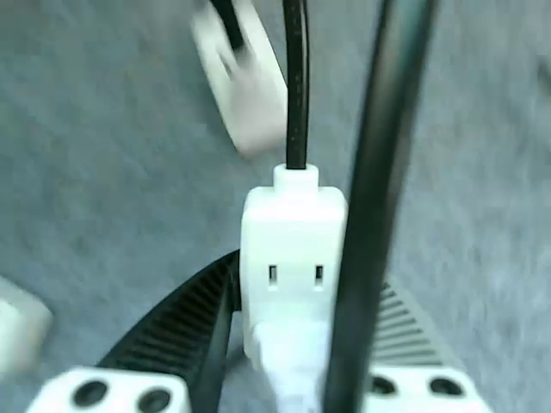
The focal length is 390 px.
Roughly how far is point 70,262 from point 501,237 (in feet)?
0.65

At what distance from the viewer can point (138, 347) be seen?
8.6 cm

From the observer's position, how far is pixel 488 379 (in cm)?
18.2

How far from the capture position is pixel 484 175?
0.18m

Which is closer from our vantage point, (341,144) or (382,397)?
(382,397)

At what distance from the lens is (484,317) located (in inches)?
7.10

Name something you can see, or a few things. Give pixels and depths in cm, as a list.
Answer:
- white socket [293,268]: 10.0 cm

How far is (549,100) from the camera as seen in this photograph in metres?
0.17

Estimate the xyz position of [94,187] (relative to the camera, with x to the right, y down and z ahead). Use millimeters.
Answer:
(-83, -9, 179)

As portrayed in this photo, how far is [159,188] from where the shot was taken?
178 millimetres

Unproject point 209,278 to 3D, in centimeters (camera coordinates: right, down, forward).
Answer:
(-1.9, 2.1, 11.4)

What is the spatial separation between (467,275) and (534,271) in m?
0.03

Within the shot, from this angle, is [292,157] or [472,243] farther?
[472,243]

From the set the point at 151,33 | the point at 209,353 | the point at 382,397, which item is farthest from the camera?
the point at 151,33

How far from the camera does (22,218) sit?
18.0cm

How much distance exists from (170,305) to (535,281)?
6.57 inches

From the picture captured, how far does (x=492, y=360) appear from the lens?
181 millimetres

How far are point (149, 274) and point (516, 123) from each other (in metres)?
0.18
